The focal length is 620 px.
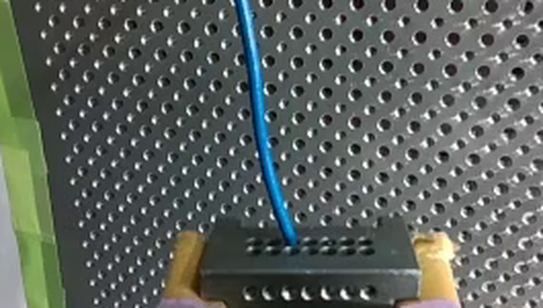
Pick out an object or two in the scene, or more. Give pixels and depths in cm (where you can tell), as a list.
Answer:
- cable [259,89]
- connector [308,267]: 11.3 cm

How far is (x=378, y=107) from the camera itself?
41.0cm

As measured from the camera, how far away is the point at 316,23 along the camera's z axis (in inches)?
15.72

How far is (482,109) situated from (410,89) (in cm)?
4.7

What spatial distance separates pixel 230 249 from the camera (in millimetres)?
120

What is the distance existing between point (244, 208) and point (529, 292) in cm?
21.7

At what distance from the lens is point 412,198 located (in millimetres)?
428

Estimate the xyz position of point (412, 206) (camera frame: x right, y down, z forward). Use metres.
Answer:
(0.101, 0.037, 0.434)

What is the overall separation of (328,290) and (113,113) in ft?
1.27

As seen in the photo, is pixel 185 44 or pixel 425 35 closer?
pixel 425 35

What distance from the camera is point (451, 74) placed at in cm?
38.9

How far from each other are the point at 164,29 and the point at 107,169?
13.0 cm

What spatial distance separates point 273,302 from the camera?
0.373 feet

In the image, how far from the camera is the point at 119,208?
0.51 meters

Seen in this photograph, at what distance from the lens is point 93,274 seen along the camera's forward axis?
1.796 ft

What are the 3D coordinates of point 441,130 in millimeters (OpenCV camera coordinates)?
(113, -16, 405)

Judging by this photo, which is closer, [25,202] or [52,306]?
[25,202]
